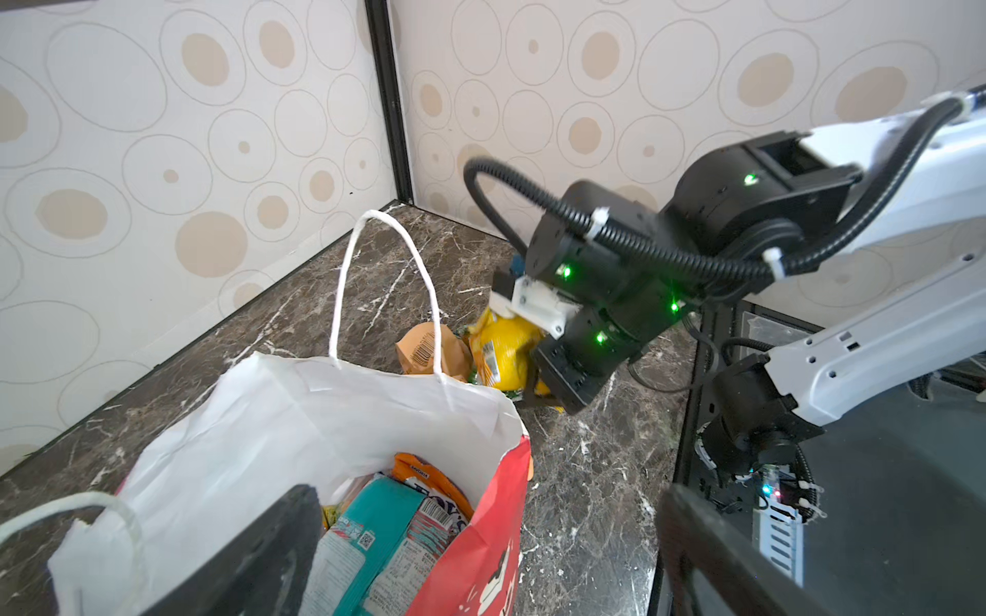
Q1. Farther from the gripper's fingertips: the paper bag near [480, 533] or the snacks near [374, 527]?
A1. The snacks

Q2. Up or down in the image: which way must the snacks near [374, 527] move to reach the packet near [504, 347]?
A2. Up

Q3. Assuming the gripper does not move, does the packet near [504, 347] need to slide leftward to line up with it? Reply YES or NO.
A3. YES

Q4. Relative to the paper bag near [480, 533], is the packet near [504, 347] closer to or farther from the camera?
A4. Farther

